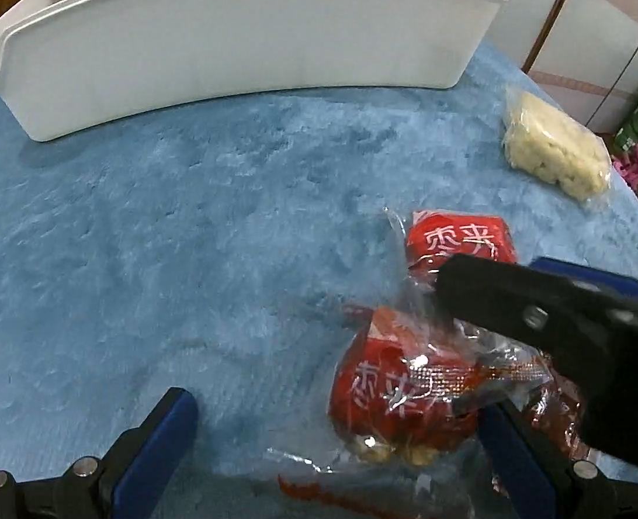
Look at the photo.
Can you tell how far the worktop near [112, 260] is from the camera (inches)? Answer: 5.2 in
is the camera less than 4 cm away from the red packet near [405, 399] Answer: no
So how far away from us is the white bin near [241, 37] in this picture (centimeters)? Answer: 15.6 cm
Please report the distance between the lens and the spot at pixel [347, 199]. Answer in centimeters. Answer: 15.6 cm
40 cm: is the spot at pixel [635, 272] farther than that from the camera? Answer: no
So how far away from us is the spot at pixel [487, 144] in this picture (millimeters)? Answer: 193 mm
